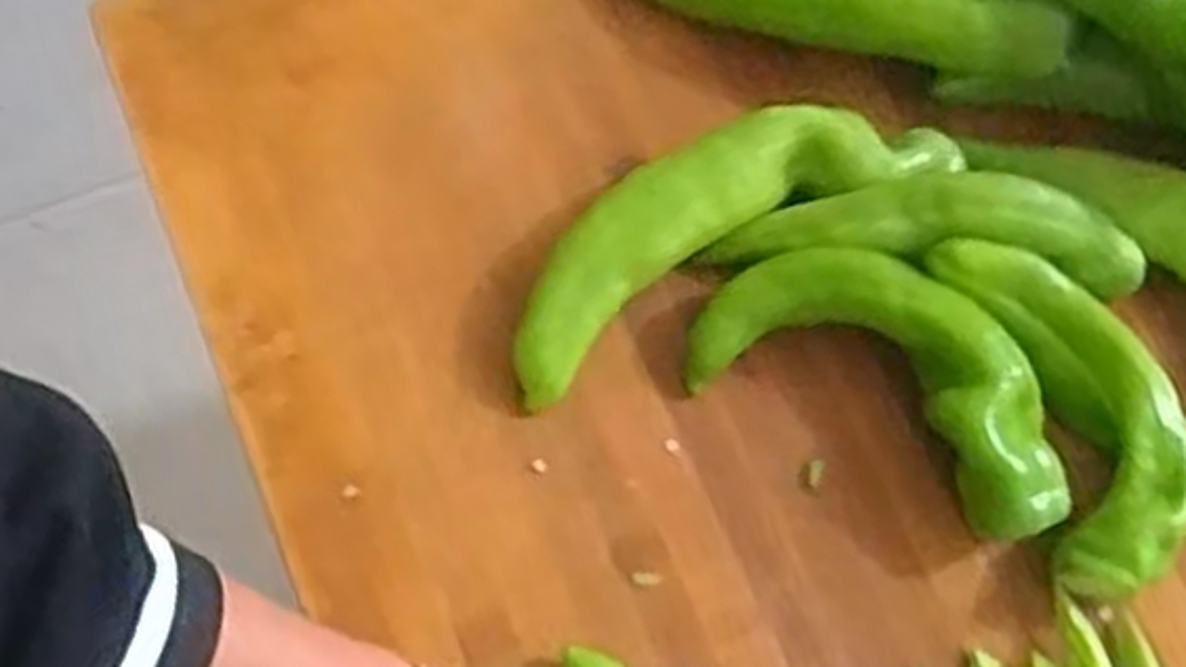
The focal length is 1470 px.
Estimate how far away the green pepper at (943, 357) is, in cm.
55.6
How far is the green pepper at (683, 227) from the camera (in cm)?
58.6
